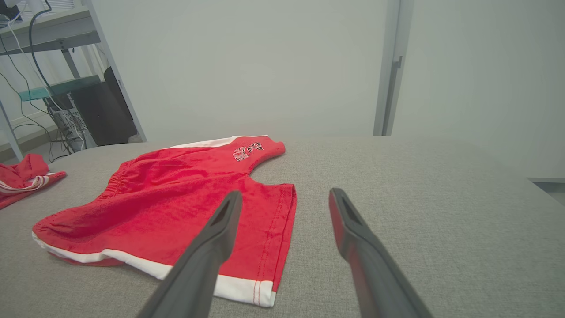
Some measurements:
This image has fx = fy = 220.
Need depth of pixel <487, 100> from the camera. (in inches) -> I'd estimate 26.3 in.
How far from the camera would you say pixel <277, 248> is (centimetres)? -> Roughly 23.5 cm.
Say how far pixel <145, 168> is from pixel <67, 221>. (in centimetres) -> It comes to 13.1 cm.
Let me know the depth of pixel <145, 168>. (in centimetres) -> Maybe 35.5 cm.
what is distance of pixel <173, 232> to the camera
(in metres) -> It's 0.260 m away.
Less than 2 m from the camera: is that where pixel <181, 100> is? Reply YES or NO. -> YES
